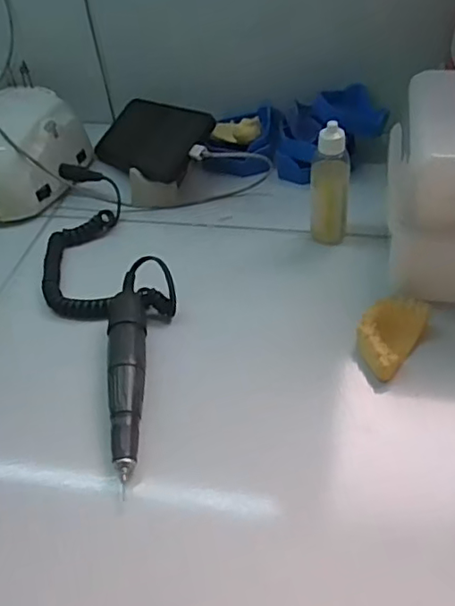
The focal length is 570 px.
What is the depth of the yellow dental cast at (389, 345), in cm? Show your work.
Opposite edges: (424, 302), (374, 377)
Actual span ≈ 6.7 cm
Apparent span = sqrt((424 - 374)^2 + (377 - 302)^2) = 90 px
Depth = focal length * actual span / apparent span = 570 * 6.7 / 90 = 42.4 cm
